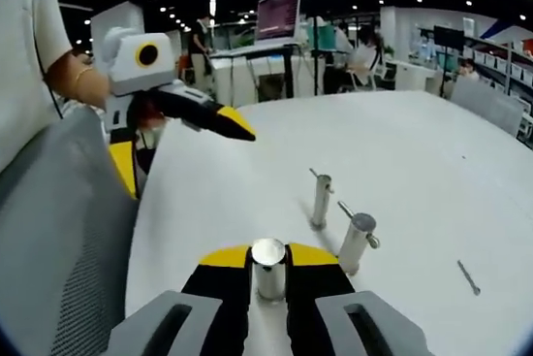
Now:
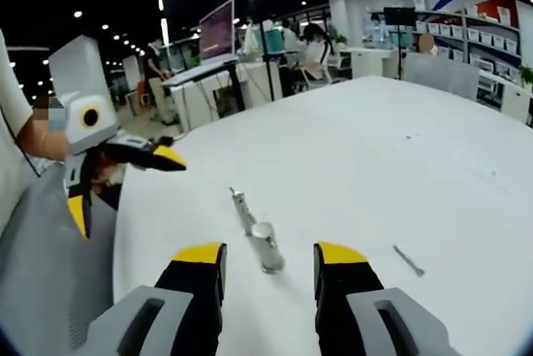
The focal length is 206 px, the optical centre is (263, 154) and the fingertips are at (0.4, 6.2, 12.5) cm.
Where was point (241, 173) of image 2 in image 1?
[302, 157]
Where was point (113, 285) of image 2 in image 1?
[132, 261]
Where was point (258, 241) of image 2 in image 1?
[353, 234]
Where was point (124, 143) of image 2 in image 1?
[181, 94]
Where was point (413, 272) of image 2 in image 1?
[471, 289]
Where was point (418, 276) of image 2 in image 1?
[474, 294]
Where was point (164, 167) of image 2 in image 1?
[224, 131]
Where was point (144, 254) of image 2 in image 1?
[180, 230]
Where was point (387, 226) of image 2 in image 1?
[449, 240]
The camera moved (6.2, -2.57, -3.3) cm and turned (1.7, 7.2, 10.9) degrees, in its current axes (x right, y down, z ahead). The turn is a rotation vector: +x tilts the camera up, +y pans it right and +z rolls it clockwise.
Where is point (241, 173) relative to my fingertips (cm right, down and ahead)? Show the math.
Same point in image 1: (302, 157)
Lens distortion: small
With the camera's turn undone = (302, 157) rotated by (-1.7, -7.2, -10.9) degrees = (276, 158)
Disparity in x = 276 - 241 = 35 px
Pixels from centre = 276 - 263 = 13 px
Depth = (focal length · move right - pixels from centre · move ahead) / disparity = (206 · 6.2 - 13 · (-3.3)) / 35 = (1277.2 - (-42.9)) / 35 = 1320.1 / 35 = 37.7 cm
Right of the camera = (x - centre x) · depth / focal length = (241 - 263) · 37.7 / 206 = -4.0 cm
Down from the camera = (y - centre y) · depth / focal length = (173 - 154) · 37.7 / 206 = 3.5 cm
From the fingertips = (right, down, depth) - fingertips = (-4.0, 3.5, 37.7) - (0.4, 6.2, 12.5) = (-4.4, -2.7, 25.2) cm
If I closed now, would that point be between the fingertips? no
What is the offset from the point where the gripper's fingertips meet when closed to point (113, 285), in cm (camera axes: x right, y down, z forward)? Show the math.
Same point in image 1: (132, 261)
Lens distortion: too large to triangulate
Estimated depth ≈ 17.5 cm
Right of the camera ≈ -19.8 cm
Down from the camera ≈ 17.4 cm
From the fingertips = (right, down, depth) - fingertips = (-19.8, 17.4, 17.5) - (0.4, 6.2, 12.5) = (-20.2, 11.2, 5.0) cm
If I closed now, would that point be between the fingertips? no
